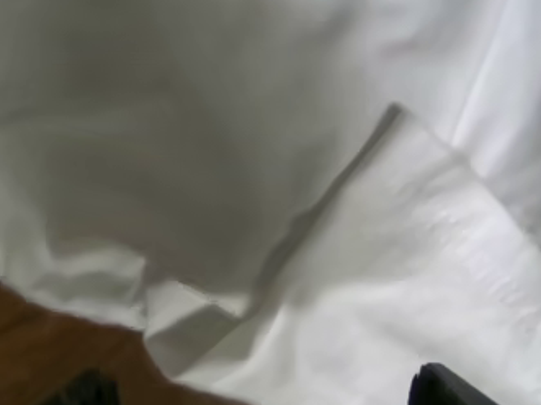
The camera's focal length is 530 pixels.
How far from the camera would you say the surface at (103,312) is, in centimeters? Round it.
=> about 18 centimeters
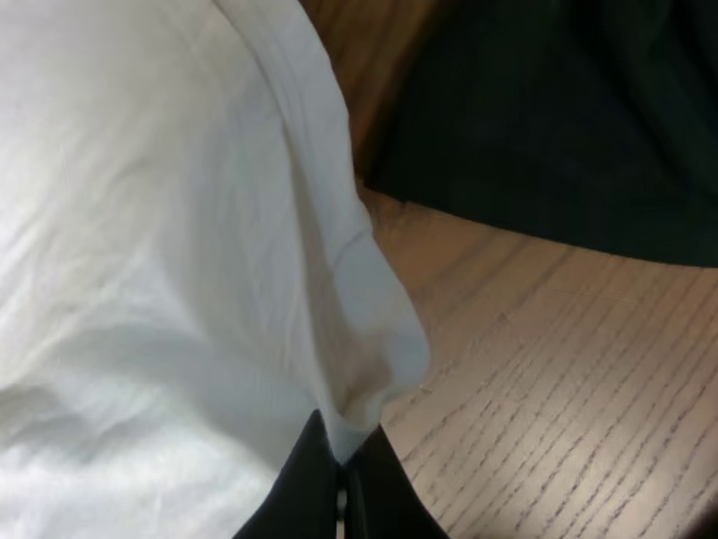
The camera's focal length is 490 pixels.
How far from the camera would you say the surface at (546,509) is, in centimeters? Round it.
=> about 21 centimeters
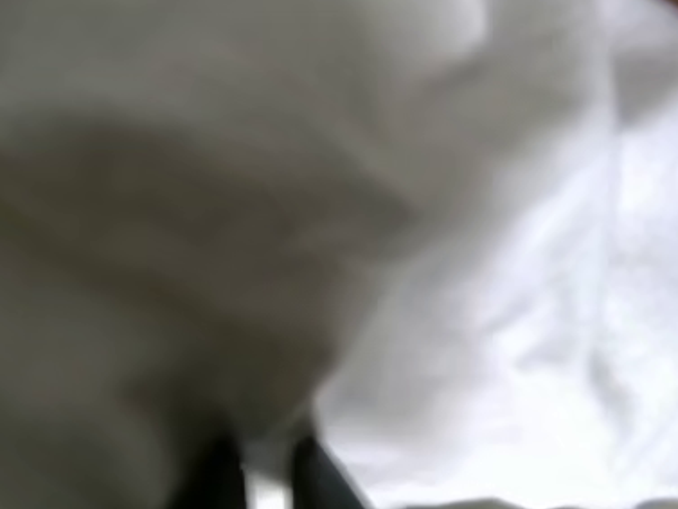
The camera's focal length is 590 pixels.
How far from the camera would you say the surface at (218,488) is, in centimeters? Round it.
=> about 7 centimeters
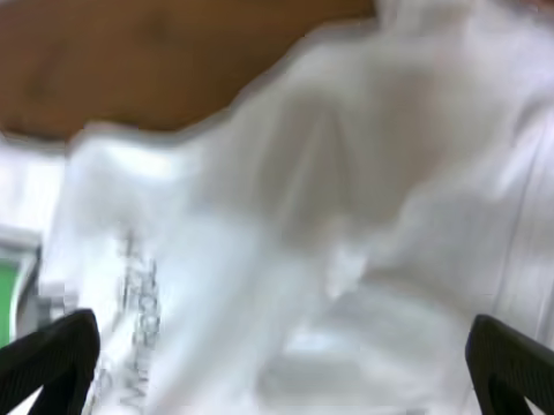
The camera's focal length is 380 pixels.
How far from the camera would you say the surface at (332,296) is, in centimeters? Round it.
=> about 21 centimeters
